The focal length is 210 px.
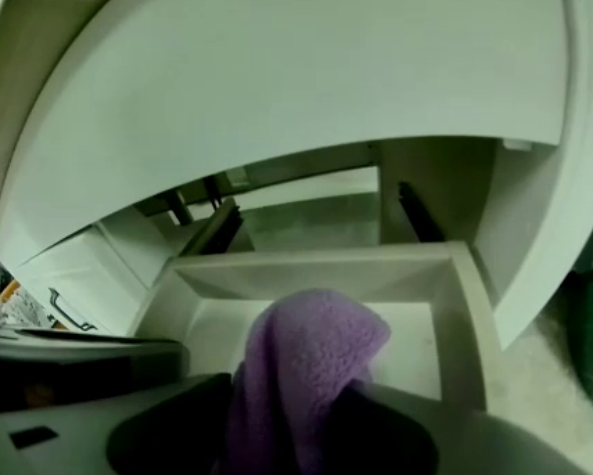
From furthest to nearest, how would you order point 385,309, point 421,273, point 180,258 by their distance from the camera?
1. point 180,258
2. point 385,309
3. point 421,273

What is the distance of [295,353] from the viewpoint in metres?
0.072

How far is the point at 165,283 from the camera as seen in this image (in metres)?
0.169

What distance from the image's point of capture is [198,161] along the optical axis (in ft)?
0.272

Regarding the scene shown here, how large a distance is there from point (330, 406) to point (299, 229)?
22.51 inches

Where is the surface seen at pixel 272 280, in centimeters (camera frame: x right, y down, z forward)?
(-2.0, 3.5, 16.8)

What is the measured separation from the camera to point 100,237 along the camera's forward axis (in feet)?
0.445

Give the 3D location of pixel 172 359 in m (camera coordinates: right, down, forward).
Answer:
(-0.067, 0.065, 0.089)

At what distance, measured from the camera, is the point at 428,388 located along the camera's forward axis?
111 millimetres

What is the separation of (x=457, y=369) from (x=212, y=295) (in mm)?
216

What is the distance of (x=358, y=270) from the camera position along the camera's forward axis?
144 mm

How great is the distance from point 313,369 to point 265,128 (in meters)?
0.089

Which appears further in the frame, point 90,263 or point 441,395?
point 90,263

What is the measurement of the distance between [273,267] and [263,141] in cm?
10.0

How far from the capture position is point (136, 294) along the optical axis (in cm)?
16.7

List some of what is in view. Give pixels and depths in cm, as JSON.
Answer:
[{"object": "purple cloth", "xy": [306, 335], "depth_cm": 7.5}]

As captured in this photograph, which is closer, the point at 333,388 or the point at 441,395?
the point at 333,388

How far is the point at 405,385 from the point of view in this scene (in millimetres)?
117
